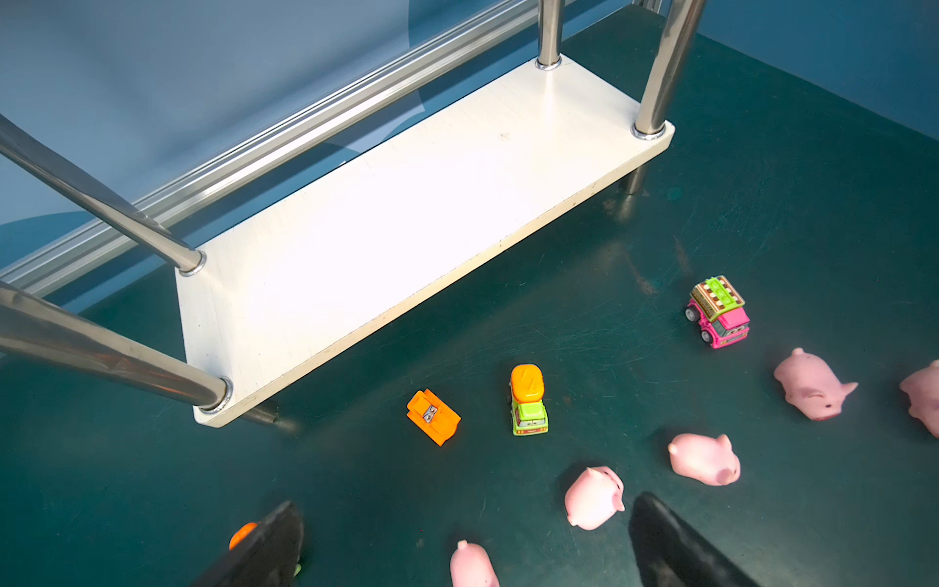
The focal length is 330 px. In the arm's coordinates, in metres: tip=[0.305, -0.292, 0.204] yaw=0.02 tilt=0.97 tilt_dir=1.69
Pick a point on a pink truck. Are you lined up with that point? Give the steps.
Pink truck: pixel (715, 306)
Where the gripper would land if lowered vertically: (495, 515)
Gap right in the image ≈ 0.190 m
Gap up in the image ≈ 0.137 m
Image right, in the arm's axes = (cos(yaw), sin(yaw)) = (cos(0.02), sin(0.02)) = (1.000, 0.020)
Image up, in the arm's axes = (-sin(yaw), cos(yaw)) = (-0.020, 1.000)
Move = gap right · image right + gap up · image up = 0.190 · (1.000, 0.020) + 0.137 · (-0.020, 1.000) = (0.187, 0.141) m
Goal = tip + move = (0.305, -0.292) + (0.187, 0.141) = (0.492, -0.151) m
Length of the move = √(0.187² + 0.141²) = 0.234 m
Lined up (within 0.02 m)? 0.234 ≥ 0.02, so no
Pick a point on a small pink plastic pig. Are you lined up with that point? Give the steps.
Small pink plastic pig: pixel (816, 392)
Where the gripper would land if lowered vertically: (495, 515)
Gap right in the image ≈ 0.240 m
Gap up in the image ≈ 0.071 m
Image right, in the arm's axes = (cos(yaw), sin(yaw)) = (cos(0.02), sin(0.02)) = (1.000, 0.020)
Image up, in the arm's axes = (-sin(yaw), cos(yaw)) = (-0.020, 1.000)
Move = gap right · image right + gap up · image up = 0.240 · (1.000, 0.020) + 0.071 · (-0.020, 1.000) = (0.239, 0.076) m
Goal = tip + move = (0.305, -0.292) + (0.239, 0.076) = (0.544, -0.216) m
Length of the move = √(0.239² + 0.076²) = 0.251 m
Lined up (within 0.02 m)? 0.251 ≥ 0.02, so no
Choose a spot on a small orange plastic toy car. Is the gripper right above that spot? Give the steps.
Small orange plastic toy car: pixel (435, 418)
Where the gripper would land if lowered vertically: (495, 515)
Gap right in the image ≈ -0.046 m
Gap up in the image ≈ 0.066 m
Image right, in the arm's axes = (cos(yaw), sin(yaw)) = (cos(0.02), sin(0.02)) = (1.000, 0.020)
Image up, in the arm's axes = (-sin(yaw), cos(yaw)) = (-0.020, 1.000)
Move = gap right · image right + gap up · image up = -0.046 · (1.000, 0.020) + 0.066 · (-0.020, 1.000) = (-0.047, 0.065) m
Goal = tip + move = (0.305, -0.292) + (-0.047, 0.065) = (0.258, -0.227) m
Length of the move = √((-0.047)² + 0.065²) = 0.080 m
Lined up (within 0.02 m)? 0.080 ≥ 0.02, so no
